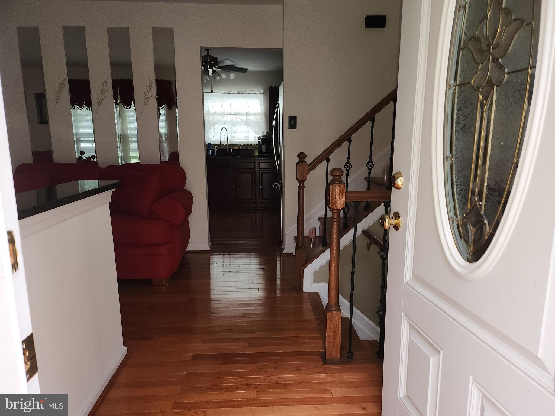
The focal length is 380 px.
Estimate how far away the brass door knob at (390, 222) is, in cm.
133.9
